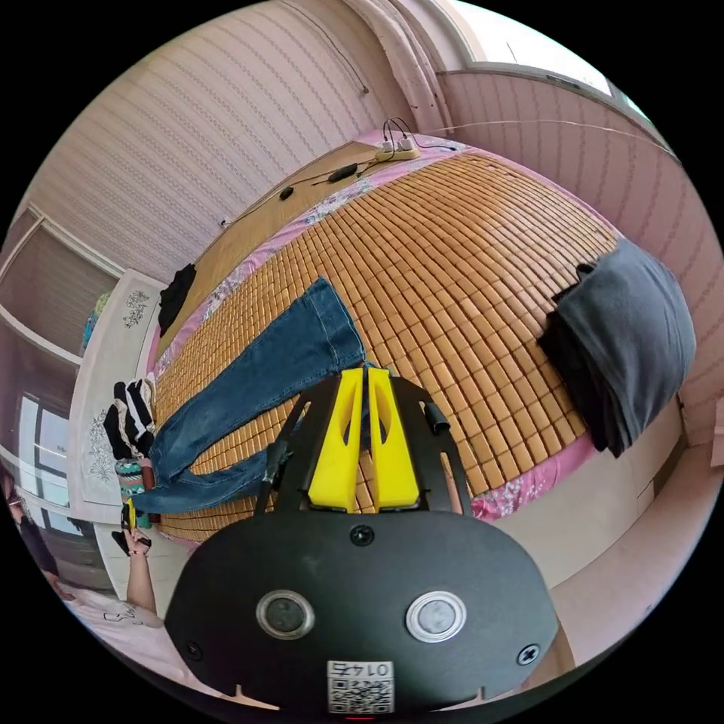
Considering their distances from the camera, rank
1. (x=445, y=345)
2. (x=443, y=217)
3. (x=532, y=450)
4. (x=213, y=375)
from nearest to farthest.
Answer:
(x=532, y=450), (x=445, y=345), (x=443, y=217), (x=213, y=375)

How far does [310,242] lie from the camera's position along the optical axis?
2.021 ft

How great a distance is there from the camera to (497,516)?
24.7cm

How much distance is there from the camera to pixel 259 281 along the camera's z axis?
667 mm

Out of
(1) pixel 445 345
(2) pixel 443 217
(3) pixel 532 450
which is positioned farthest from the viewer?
(2) pixel 443 217

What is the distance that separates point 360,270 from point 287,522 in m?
0.511

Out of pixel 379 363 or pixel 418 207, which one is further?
pixel 418 207

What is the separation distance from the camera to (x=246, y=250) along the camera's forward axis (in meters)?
0.853

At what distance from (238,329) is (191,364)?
36.2 centimetres

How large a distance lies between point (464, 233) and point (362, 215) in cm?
32.8

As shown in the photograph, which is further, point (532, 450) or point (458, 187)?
point (458, 187)

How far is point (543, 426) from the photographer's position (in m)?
0.239

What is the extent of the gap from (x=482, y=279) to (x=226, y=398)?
27.45 inches

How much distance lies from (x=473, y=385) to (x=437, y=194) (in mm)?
555

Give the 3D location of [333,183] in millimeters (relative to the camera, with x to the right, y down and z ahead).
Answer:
(-138, -849, 747)

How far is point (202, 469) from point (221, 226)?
70.95 inches

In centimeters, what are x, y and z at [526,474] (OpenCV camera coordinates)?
(23.7, 15.3, 23.3)

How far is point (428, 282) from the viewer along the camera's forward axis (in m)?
0.389

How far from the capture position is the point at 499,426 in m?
0.270

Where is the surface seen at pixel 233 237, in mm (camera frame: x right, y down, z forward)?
(-838, -844, 1060)

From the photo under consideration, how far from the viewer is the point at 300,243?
0.640 m

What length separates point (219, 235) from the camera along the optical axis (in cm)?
130.6

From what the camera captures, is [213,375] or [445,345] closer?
[445,345]
